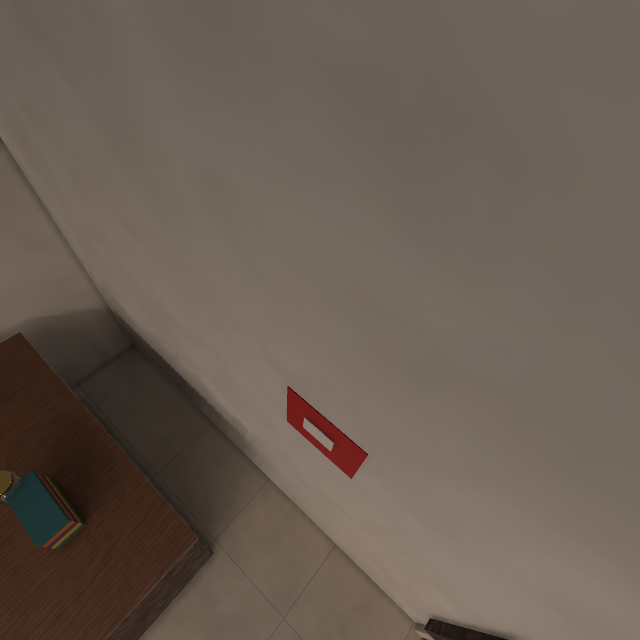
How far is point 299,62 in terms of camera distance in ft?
1.338

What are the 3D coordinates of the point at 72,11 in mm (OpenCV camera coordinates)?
(-431, -538, 646)

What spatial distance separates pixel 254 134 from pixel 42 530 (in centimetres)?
174.1

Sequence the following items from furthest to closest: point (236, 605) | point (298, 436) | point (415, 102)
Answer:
point (236, 605) > point (298, 436) > point (415, 102)

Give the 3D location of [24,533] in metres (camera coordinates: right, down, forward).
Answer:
(-1.260, 0.911, 1.580)

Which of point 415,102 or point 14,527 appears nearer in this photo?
point 415,102

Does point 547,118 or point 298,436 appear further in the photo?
point 298,436

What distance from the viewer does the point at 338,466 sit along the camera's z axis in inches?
49.60

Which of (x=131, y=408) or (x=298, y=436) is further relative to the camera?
(x=131, y=408)

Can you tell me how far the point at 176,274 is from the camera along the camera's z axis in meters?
1.165

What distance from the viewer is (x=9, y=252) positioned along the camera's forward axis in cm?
195.0

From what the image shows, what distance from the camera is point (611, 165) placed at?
282 mm

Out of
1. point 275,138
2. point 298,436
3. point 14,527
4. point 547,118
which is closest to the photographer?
point 547,118

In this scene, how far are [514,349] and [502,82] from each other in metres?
0.290

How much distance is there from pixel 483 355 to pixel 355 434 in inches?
22.20

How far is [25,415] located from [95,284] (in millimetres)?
939

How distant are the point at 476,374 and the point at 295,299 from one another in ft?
1.211

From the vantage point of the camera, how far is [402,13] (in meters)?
0.313

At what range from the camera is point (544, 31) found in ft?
0.858

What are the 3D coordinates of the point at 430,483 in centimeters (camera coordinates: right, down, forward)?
(25.5, 37.7, 85.4)

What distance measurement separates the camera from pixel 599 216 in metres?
0.308

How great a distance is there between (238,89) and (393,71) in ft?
0.797

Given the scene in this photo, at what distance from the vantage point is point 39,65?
88.2 cm
